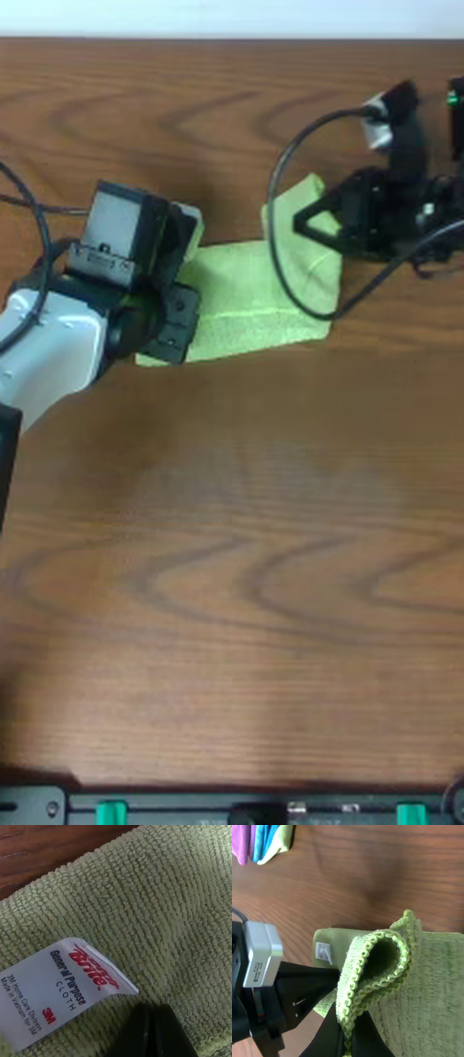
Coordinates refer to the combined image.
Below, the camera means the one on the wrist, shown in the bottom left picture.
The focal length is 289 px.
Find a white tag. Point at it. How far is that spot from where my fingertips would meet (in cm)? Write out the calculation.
Where the fingertips would meet: at (148, 1018), depth ≈ 9.5 cm
White tag: at (57, 989), depth ≈ 8.7 cm
Forward = object depth - fingertip depth = 8.7 - 9.5 = -0.8 cm
Right of the fingertips ≈ -2.7 cm
Down from the fingertips ≈ -1.2 cm
Distance = √(forward² + right² + down²) = √((-0.8)² + (-2.7)² + (-1.2)²) = 3.1 cm
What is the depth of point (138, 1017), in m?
0.081
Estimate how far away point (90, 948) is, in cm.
9.0
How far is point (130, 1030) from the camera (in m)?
0.072
